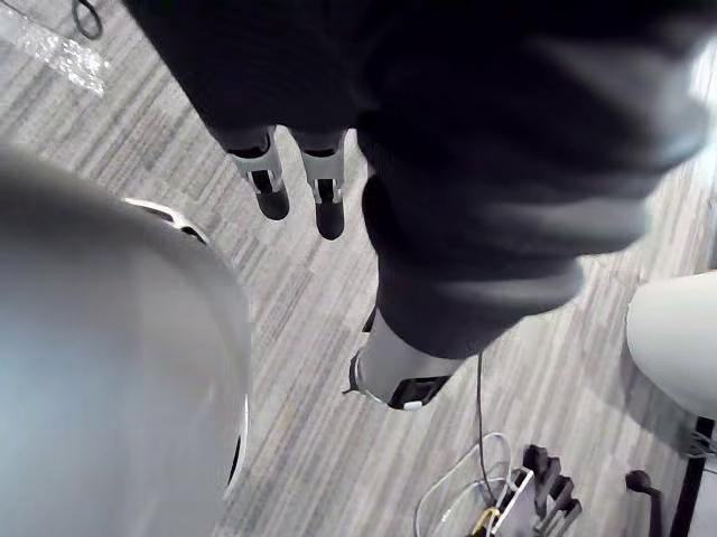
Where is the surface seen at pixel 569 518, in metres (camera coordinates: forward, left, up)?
(0.880, -0.520, -0.608)

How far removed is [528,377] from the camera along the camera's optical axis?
0.891 m

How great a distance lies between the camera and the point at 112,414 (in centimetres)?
12.7

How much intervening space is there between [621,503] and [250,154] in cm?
141.5

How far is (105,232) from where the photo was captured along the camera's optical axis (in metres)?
0.147

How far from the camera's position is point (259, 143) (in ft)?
0.355

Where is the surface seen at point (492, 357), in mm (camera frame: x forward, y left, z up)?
(844, -309, -189)

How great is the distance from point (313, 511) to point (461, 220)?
75.8cm

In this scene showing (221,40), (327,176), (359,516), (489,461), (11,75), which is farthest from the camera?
(489,461)

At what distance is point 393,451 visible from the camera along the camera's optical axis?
2.401 ft

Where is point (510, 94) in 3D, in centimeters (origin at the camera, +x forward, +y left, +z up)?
(4.8, -2.0, 2.6)

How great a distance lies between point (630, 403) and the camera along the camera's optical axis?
3.491 feet

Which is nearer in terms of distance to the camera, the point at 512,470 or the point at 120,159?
the point at 120,159

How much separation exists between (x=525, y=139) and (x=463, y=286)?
0.106ft

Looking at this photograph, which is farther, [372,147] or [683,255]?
[683,255]

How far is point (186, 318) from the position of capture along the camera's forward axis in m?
0.183

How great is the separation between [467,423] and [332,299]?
45.2 cm

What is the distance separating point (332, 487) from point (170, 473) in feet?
1.990

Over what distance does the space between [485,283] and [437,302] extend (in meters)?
0.012

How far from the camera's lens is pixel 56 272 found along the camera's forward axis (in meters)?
0.115

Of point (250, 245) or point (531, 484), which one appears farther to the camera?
point (531, 484)

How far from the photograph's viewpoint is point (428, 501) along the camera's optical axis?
762 mm

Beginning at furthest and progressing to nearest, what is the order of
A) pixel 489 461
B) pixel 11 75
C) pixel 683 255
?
1. pixel 683 255
2. pixel 489 461
3. pixel 11 75
